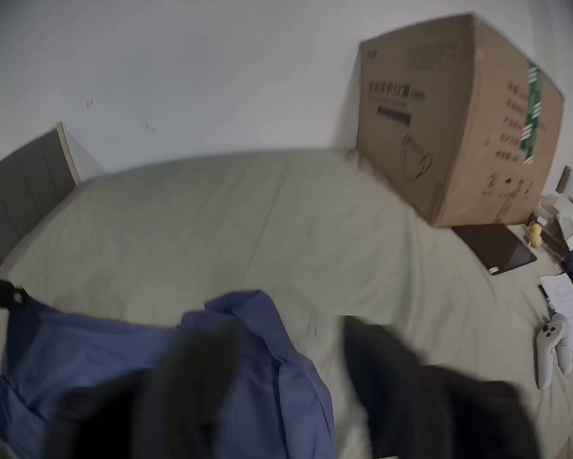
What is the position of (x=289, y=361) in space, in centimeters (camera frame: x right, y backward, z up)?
(0.3, -19.6, -13.6)

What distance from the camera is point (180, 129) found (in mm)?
805

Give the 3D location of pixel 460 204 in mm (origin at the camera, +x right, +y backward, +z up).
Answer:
(404, -392, 57)

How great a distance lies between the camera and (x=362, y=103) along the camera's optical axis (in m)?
0.756

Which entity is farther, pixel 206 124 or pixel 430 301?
pixel 206 124

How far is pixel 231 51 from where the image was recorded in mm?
636

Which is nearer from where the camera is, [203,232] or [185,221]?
[203,232]

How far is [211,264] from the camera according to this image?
35.4 cm

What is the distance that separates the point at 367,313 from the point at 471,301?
0.201 meters

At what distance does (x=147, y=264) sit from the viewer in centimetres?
35.1

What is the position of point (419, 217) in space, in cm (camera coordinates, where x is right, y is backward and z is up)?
(32.5, -46.4, 2.8)

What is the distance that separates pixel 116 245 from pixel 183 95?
678 mm

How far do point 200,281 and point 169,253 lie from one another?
0.350ft

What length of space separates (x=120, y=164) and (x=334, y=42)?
3.720ft

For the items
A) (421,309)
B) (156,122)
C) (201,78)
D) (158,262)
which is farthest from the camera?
(156,122)

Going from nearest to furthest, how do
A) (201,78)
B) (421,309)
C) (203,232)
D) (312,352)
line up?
(312,352)
(421,309)
(203,232)
(201,78)

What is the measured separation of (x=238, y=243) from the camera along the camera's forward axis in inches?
15.67

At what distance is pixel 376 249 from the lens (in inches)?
14.82

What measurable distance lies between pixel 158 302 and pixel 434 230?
1.874ft

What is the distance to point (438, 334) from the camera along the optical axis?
231 millimetres

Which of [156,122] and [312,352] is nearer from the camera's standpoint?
[312,352]

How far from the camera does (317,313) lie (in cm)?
27.8

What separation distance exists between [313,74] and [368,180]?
1.653 feet
